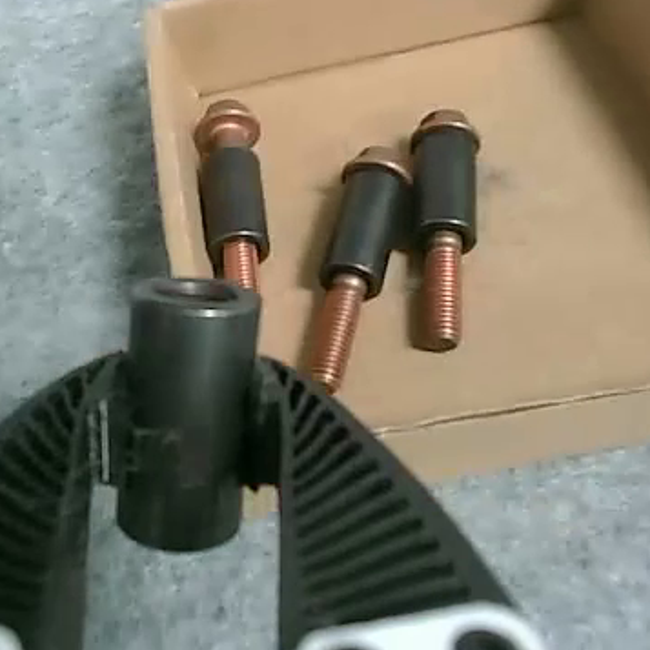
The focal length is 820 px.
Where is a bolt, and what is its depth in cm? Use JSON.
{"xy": [446, 142], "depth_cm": 23.6}
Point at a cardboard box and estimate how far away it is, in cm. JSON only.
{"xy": [629, 274], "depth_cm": 21.7}
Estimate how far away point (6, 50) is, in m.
0.319
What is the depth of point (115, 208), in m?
0.259
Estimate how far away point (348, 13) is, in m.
0.269
